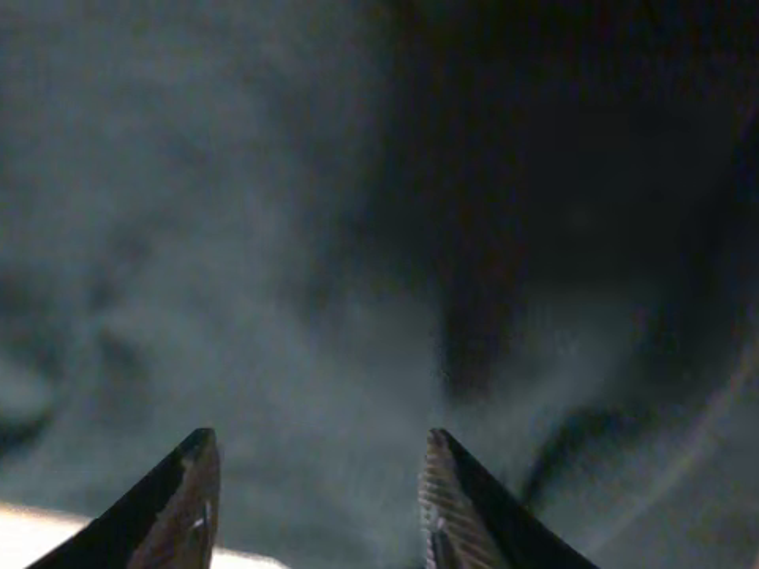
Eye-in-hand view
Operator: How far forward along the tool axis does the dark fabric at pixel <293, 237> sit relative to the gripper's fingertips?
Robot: roughly 5.1 centimeters
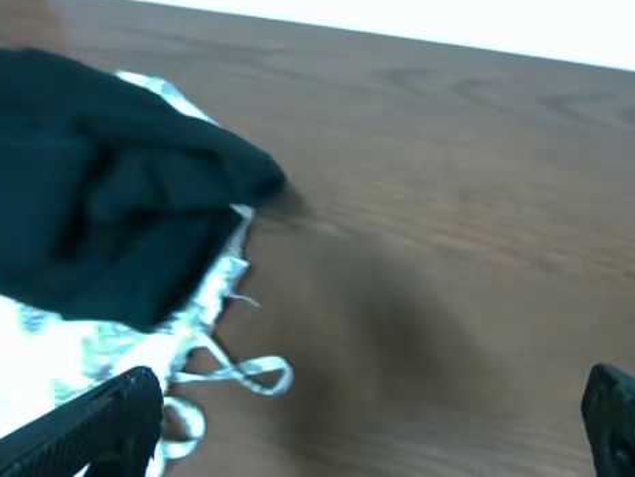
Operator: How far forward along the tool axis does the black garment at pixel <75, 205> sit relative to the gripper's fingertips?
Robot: roughly 14.7 centimeters
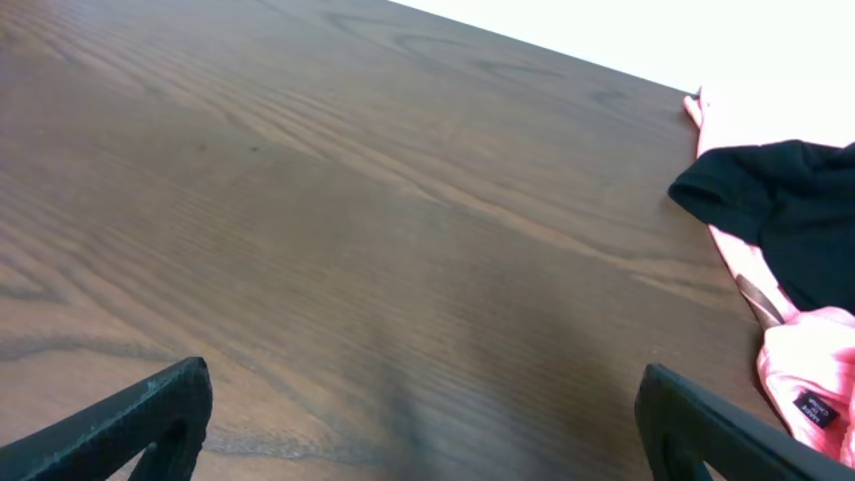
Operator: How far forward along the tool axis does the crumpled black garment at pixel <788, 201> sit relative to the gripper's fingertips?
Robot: roughly 24.6 centimeters
